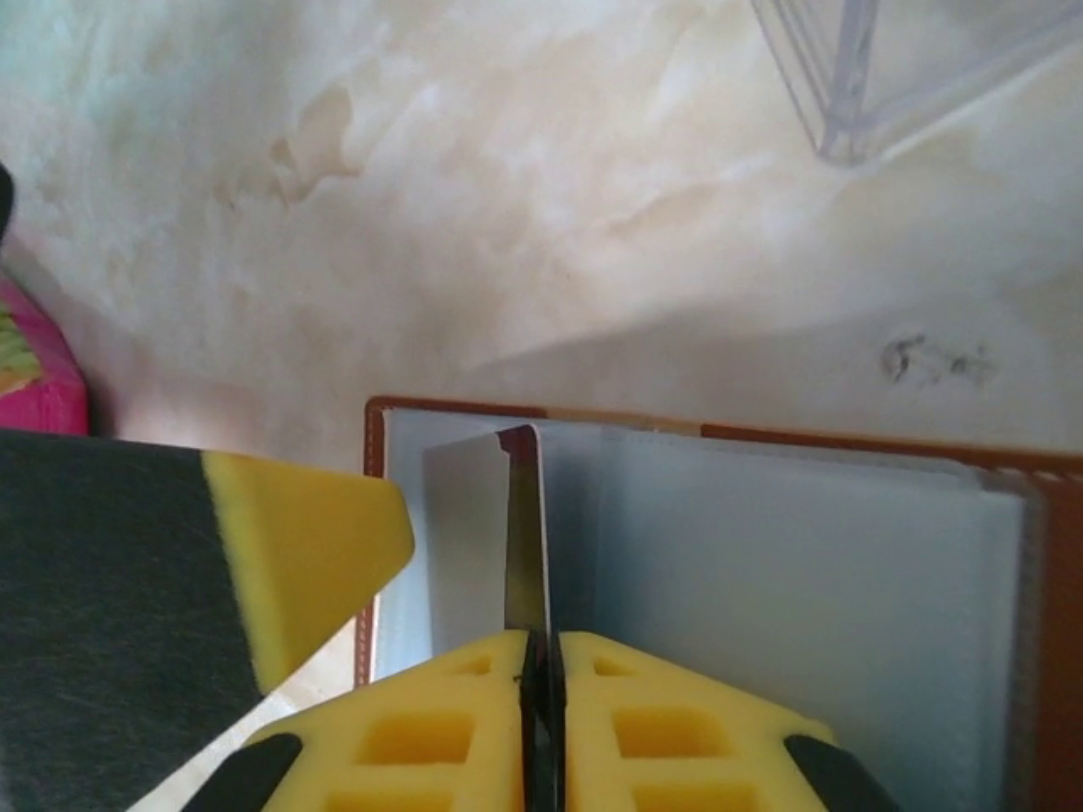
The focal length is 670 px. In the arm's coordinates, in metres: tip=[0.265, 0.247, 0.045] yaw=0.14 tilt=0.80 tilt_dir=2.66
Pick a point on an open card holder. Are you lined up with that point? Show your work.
Open card holder: pixel (1058, 560)
Where the gripper would land if lowered vertically: (642, 618)
Offset right in the image ≈ 0.056 m
Offset up in the image ≈ 0.016 m
Image right, in the arm's axes = (cos(yaw), sin(yaw)) = (cos(0.14), sin(0.14)) = (0.990, 0.140)
Image up, in the arm's axes = (-sin(yaw), cos(yaw)) = (-0.140, 0.990)
Move = offset right * image right + offset up * image up = 0.056 * (0.990, 0.140) + 0.016 * (-0.140, 0.990) = (0.053, 0.024) m
Goal = tip + move = (0.265, 0.247) + (0.053, 0.024) = (0.318, 0.271) m
Length of the move = sqrt(0.053^2 + 0.024^2) = 0.058 m
Lined up (within 0.02 m)? 0.058 >= 0.02, so no
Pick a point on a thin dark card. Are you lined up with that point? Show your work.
Thin dark card: pixel (527, 510)
Where the gripper would land if lowered vertically: (642, 618)
Offset right in the image ≈ -0.019 m
Offset up in the image ≈ 0.018 m
Image right, in the arm's axes = (cos(yaw), sin(yaw)) = (cos(0.14), sin(0.14)) = (0.990, 0.140)
Image up, in the arm's axes = (-sin(yaw), cos(yaw)) = (-0.140, 0.990)
Move = offset right * image right + offset up * image up = -0.019 * (0.990, 0.140) + 0.018 * (-0.140, 0.990) = (-0.021, 0.015) m
Goal = tip + move = (0.265, 0.247) + (-0.021, 0.015) = (0.244, 0.262) m
Length of the move = sqrt((-0.021)^2 + 0.015^2) = 0.026 m
Lined up (within 0.02 m)? 0.026 >= 0.02, so no
